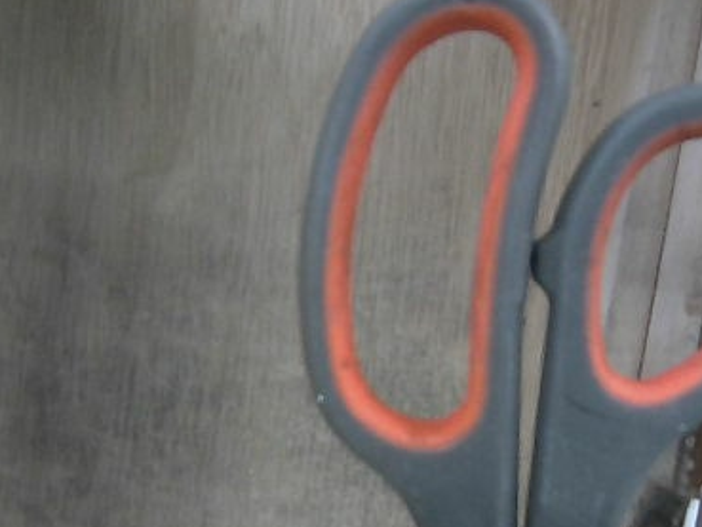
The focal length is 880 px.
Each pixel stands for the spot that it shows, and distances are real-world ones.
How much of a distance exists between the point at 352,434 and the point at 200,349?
102mm

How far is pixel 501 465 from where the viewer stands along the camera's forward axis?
0.427 feet

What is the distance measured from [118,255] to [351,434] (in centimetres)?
11.3

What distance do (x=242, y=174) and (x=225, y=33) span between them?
0.034m

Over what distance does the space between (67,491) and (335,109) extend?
146mm

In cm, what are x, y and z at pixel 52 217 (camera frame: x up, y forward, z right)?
(1.1, 22.9, -7.4)

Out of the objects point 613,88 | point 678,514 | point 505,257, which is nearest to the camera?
point 505,257

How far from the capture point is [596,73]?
225mm

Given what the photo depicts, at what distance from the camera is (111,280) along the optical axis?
0.754 ft

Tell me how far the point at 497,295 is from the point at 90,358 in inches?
5.25

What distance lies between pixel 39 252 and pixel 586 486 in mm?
155

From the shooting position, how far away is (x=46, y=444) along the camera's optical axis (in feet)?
0.767

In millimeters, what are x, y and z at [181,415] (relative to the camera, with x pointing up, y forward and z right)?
(-40, 232, -44)

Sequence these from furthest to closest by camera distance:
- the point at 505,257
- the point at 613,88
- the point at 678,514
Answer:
the point at 613,88 > the point at 678,514 > the point at 505,257

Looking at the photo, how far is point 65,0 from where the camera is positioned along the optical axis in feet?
0.741

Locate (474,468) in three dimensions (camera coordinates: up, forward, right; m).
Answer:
(-0.031, 0.131, 0.019)

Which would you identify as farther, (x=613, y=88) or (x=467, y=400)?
(x=613, y=88)

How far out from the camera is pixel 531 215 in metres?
0.133

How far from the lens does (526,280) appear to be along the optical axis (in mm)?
135

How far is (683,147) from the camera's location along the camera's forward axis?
0.611ft

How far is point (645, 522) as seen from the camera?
182 millimetres

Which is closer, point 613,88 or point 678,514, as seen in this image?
point 678,514

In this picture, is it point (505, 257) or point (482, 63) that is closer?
point (505, 257)
